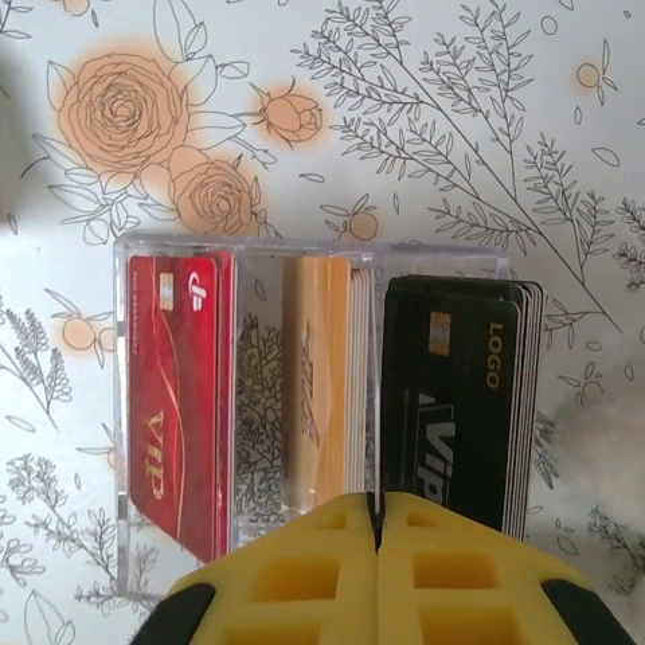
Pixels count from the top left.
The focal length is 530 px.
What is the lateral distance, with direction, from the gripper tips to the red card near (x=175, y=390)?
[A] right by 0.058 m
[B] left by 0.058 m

B

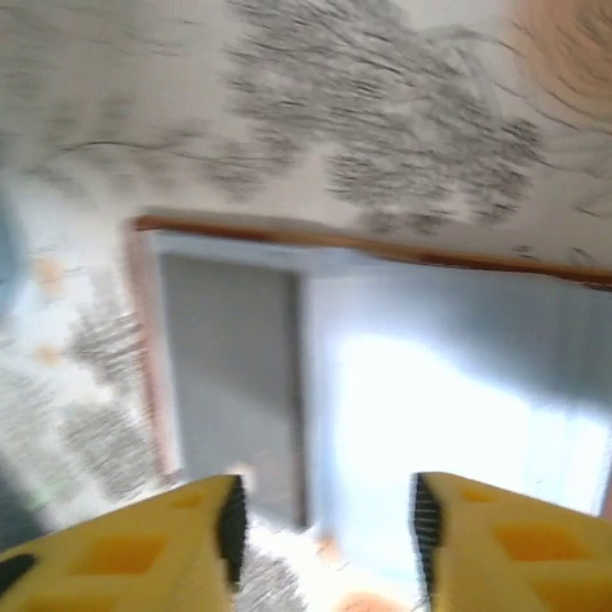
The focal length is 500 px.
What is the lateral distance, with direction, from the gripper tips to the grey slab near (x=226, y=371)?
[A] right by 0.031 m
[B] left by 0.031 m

B

